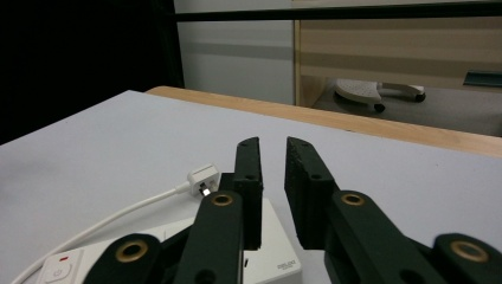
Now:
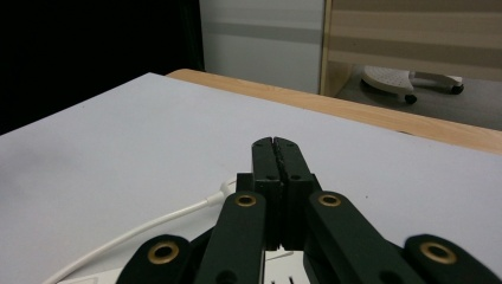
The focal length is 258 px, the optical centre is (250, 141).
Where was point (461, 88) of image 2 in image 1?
[423, 96]
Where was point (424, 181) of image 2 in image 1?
[355, 166]
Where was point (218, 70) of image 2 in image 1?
[198, 87]
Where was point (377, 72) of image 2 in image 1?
[348, 84]
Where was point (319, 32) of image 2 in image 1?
[290, 49]
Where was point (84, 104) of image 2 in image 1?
[67, 120]
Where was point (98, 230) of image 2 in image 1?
[83, 220]
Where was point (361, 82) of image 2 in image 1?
[334, 94]
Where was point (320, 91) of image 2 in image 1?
[295, 103]
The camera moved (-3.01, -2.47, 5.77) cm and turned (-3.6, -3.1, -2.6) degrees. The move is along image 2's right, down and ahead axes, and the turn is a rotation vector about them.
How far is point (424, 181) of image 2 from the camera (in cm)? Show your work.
In image 1: (355, 166)
Lens distortion: small
Without the rotation = (355, 166) rotated by (3.6, 3.1, 2.6) degrees = (370, 155)
Shift in x = 370 - 424 = -54 px
Pixels from centre = 370 - 250 = 120 px
Depth = (focal length * move right - pixels from centre * move ahead) / shift = (258 * (-3.01) - 120 * 5.77) / (-54) = (-776.58 - 692.4) / (-54) = -1468.98 / (-54) = 27.2 cm
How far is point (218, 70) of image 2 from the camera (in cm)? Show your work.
In image 1: (198, 87)
Lens distortion: small
Without the rotation = (198, 87) rotated by (3.6, 3.1, 2.6) degrees = (215, 68)
Shift in x = 215 - 218 = -3 px, too small to triangulate
Depth by eye: about 174.9 cm
